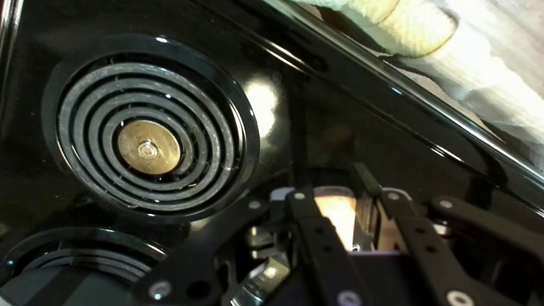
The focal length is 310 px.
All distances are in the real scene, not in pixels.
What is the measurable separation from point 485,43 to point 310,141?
0.655 ft

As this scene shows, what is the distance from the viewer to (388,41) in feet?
1.053

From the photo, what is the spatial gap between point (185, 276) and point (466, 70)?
337 mm

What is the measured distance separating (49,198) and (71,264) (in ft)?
0.262

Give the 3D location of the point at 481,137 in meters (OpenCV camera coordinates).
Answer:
(0.190, -0.015, 0.286)

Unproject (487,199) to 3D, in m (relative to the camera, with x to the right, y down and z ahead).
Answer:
(0.220, 0.047, 0.321)

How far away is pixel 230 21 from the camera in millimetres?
233

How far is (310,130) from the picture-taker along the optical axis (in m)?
0.278

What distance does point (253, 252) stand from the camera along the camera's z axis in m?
0.119

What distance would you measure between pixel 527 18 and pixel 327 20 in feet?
0.619

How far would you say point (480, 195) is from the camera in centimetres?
31.8

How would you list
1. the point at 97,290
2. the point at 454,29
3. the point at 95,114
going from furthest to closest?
the point at 97,290, the point at 454,29, the point at 95,114

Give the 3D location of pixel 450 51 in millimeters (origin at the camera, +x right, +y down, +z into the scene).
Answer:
(171, -100, 302)

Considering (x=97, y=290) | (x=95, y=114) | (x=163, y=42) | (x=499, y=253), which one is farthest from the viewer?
(x=97, y=290)

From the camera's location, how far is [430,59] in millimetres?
316

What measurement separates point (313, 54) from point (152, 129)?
0.145 meters

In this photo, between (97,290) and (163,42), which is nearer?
(163,42)

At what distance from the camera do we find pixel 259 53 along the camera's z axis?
24.4 centimetres

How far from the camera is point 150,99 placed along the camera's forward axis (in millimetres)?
251

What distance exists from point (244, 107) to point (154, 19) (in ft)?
0.305

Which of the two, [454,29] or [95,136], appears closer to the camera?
[95,136]

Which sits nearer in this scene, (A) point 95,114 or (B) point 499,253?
(B) point 499,253

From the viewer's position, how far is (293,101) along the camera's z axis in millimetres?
264
